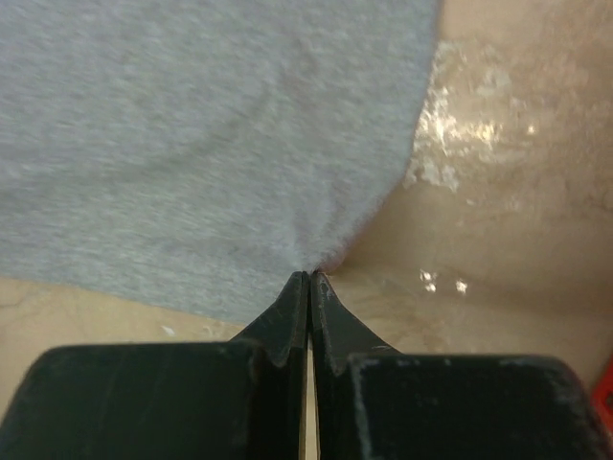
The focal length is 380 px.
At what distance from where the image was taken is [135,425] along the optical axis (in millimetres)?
30

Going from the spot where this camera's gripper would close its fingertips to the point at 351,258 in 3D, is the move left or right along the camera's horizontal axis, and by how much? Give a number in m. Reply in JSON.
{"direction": "right", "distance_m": 0.022}

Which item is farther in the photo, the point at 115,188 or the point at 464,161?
the point at 115,188

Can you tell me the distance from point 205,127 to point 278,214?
64 mm

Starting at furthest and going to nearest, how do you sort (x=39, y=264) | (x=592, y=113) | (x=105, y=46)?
(x=39, y=264), (x=105, y=46), (x=592, y=113)

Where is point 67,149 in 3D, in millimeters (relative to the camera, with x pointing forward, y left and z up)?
(230, 153, 53)

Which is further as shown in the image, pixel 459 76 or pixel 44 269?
pixel 44 269

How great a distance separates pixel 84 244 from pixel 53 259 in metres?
0.026

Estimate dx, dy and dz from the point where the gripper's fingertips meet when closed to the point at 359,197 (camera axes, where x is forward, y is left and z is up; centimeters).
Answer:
(5.9, -2.6, 3.9)

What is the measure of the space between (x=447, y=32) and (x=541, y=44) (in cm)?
4.5

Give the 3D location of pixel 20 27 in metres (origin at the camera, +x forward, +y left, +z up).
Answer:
(0.221, 0.174, 0.123)

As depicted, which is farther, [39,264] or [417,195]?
[39,264]

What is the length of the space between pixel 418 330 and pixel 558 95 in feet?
0.468

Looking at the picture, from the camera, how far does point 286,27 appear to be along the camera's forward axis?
0.198 metres

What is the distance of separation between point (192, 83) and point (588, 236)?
0.229m

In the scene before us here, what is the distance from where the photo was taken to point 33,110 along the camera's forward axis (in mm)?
229

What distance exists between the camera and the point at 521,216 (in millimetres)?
198

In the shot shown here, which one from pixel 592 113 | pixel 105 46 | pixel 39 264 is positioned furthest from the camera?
pixel 39 264

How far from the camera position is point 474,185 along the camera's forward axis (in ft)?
0.652

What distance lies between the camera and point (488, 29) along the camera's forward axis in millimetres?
185

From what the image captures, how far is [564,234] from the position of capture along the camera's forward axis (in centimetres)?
19.6

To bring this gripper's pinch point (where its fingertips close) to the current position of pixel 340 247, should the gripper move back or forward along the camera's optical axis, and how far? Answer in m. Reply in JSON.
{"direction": "forward", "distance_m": 0.063}

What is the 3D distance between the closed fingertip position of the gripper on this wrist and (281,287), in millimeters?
72

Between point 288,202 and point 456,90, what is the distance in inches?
4.17

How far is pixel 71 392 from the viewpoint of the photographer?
0.103ft

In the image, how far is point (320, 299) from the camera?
0.111 m

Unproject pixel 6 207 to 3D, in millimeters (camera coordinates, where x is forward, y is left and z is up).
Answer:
(242, 200, 18)
